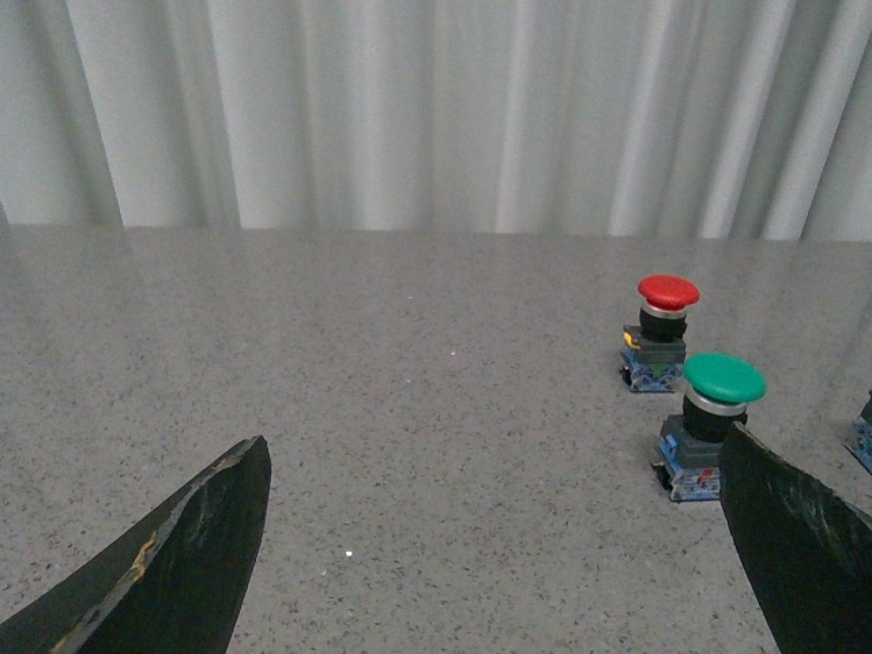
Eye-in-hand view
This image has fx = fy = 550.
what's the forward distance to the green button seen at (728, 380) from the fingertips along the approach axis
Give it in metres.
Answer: Along where the gripper points, the separation between its tips and the green button seen at (728, 380) is 0.139 m.
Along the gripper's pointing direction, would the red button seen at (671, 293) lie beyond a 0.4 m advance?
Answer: No.
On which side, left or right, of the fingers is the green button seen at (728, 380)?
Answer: Relative to the end effector, the green button seen at (728, 380) falls on the right.
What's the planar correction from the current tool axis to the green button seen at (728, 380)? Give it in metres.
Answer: The alignment correction needed for the green button seen at (728, 380) in gripper coordinates is 0.134 m to the right and 0.081 m down.
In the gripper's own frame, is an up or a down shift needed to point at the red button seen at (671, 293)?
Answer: In the gripper frame, the vertical direction toward the red button seen at (671, 293) is down.
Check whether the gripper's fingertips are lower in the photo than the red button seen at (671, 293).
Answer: Yes.
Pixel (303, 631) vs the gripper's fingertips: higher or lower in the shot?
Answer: In the shot, pixel (303, 631) appears lower than the gripper's fingertips.
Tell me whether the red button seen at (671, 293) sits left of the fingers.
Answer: No.
